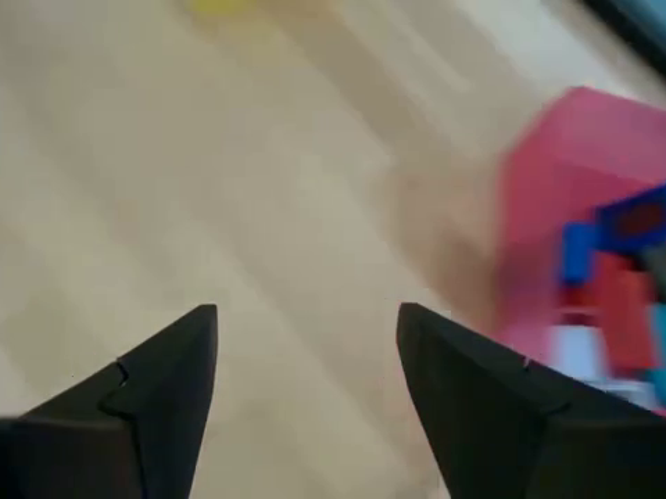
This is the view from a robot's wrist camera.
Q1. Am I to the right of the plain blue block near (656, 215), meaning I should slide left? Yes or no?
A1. No.

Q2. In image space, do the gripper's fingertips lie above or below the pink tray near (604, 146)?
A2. Below.

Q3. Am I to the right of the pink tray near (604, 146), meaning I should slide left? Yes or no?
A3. No.

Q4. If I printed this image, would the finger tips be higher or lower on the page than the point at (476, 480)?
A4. Higher.

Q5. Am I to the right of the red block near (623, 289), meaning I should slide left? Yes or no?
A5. No.

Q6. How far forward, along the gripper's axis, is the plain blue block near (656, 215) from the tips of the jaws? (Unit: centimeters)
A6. 18.1 centimeters.

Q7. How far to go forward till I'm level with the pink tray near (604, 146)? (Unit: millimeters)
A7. 233 millimeters.

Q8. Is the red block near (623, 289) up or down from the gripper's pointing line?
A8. Down.

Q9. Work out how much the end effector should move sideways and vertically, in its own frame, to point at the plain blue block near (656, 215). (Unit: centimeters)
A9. 23.7 centimeters to the right / 2.7 centimeters down.

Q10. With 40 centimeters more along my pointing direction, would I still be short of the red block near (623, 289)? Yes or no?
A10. No.

